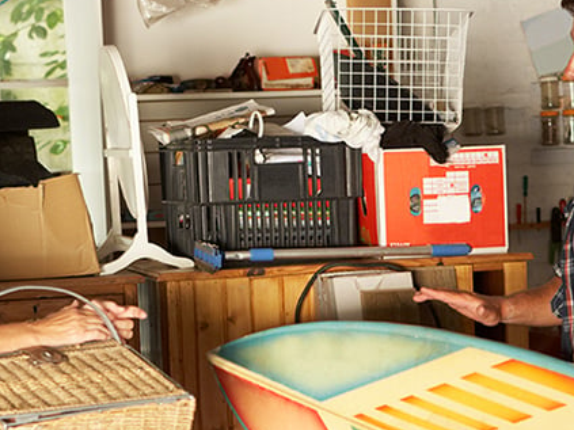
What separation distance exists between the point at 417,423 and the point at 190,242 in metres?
1.09

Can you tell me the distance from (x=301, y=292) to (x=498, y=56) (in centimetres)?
207

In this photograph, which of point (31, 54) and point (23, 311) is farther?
point (31, 54)

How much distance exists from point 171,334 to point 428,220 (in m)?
0.84

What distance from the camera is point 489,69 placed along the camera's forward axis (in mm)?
4735

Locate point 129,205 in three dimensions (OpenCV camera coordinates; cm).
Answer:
(-50, -3, 340)

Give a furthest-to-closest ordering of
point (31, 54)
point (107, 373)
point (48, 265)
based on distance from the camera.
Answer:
point (31, 54) > point (48, 265) > point (107, 373)

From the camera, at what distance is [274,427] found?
2662mm

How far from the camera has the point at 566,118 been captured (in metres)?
4.72

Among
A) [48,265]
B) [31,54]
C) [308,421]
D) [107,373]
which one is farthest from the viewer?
[31,54]

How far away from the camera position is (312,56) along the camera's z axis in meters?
4.43

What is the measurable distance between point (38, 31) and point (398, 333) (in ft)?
8.12

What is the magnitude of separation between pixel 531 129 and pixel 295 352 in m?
2.54

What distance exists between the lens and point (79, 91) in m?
4.20

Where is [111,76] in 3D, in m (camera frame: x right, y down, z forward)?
(-0.54, -0.43, 3.33)

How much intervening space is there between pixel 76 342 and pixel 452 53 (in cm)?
192

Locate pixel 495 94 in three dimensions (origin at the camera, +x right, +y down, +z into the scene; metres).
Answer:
(0.91, -0.53, 4.75)

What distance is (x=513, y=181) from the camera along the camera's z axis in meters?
4.79

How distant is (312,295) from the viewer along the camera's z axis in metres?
3.06

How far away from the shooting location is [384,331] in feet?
8.03

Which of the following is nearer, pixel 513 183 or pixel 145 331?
pixel 145 331

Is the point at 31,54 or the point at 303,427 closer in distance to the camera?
the point at 303,427

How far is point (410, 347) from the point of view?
7.86 ft
